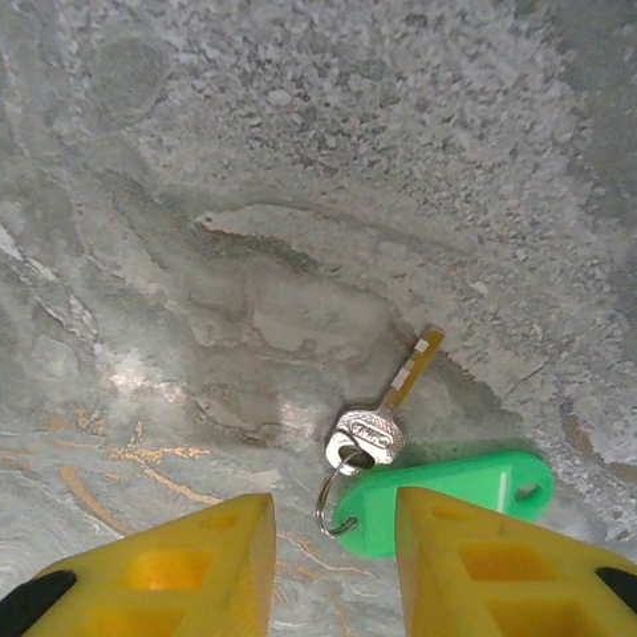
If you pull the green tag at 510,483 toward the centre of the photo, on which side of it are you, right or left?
left
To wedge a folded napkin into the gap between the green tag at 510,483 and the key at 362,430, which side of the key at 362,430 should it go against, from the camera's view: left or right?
right
